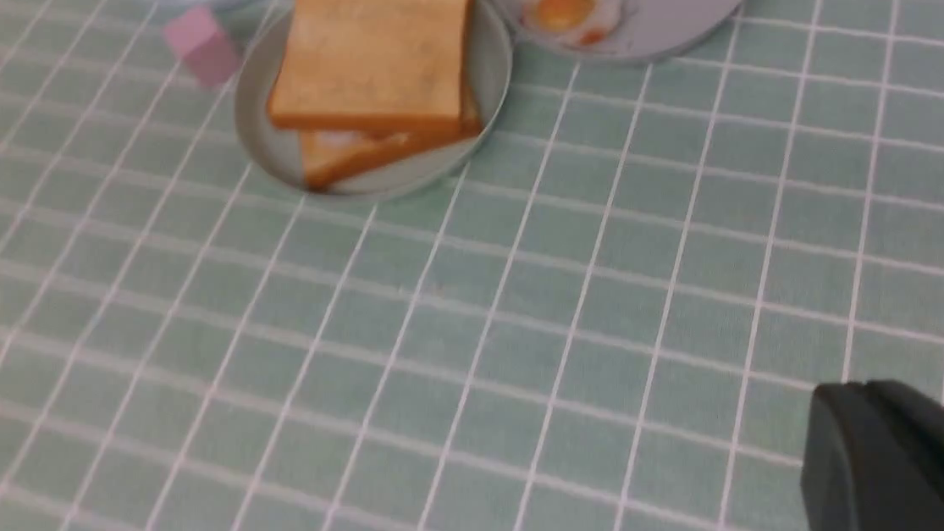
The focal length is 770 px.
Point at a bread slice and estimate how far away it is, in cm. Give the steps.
Location: (372, 69)
Edges: (285, 52), (464, 59)
Size in the image = √((464 − 285)² + (59 − 52)²) = 179 px
Real size ≈ 11.3 cm
Depth = focal length × real size ÷ size in the image = 770 × 11.3 ÷ 179 = 48.6 cm
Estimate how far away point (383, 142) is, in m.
0.481
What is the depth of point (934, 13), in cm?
49.0
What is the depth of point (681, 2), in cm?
52.1
